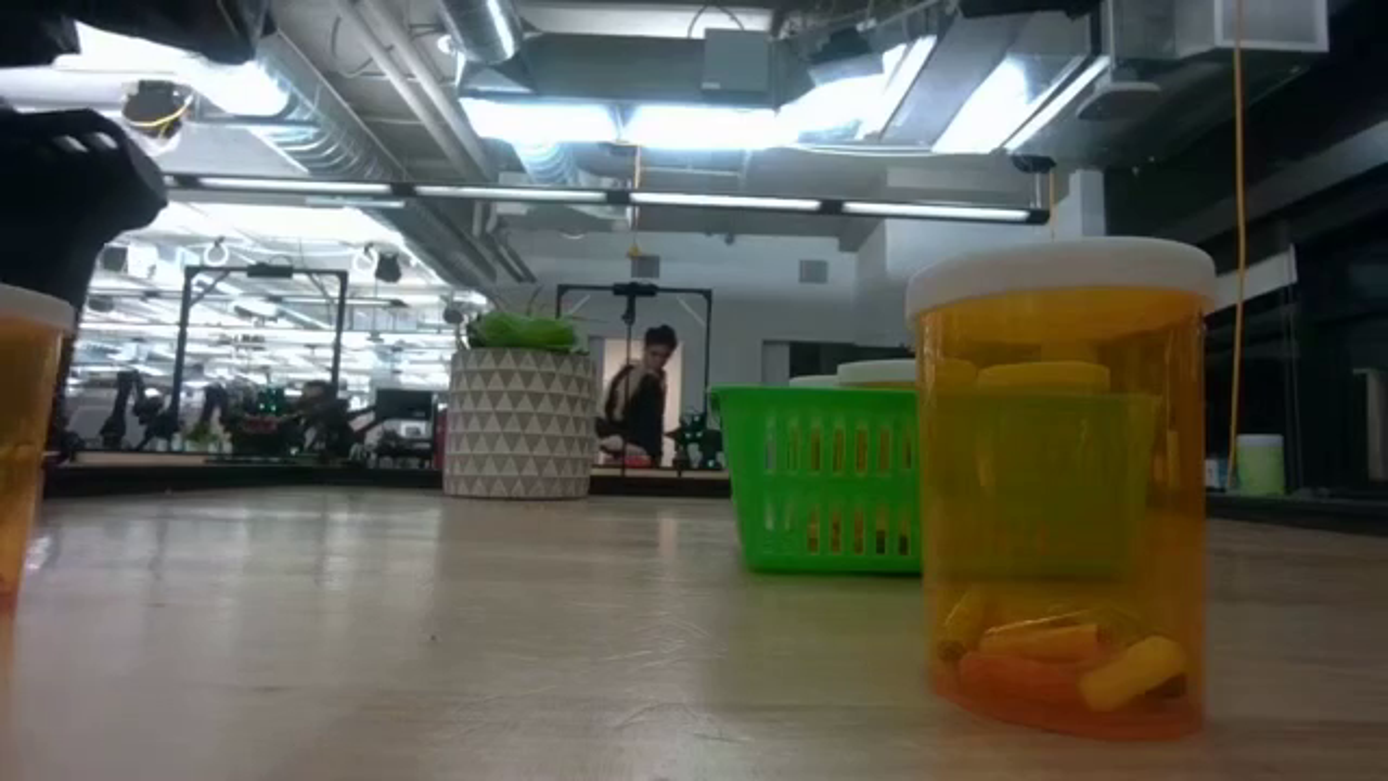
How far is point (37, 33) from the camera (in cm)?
18.4
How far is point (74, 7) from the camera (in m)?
0.185
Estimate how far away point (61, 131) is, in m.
0.216
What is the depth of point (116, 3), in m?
0.182
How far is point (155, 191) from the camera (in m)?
0.235
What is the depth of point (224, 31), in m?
0.191
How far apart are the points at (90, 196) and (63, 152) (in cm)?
3.7
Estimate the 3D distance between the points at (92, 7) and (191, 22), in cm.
2.4
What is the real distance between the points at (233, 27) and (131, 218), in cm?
7.8
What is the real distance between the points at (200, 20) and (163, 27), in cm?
1.3
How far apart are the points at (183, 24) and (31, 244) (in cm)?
7.6
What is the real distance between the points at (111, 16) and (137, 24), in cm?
0.6
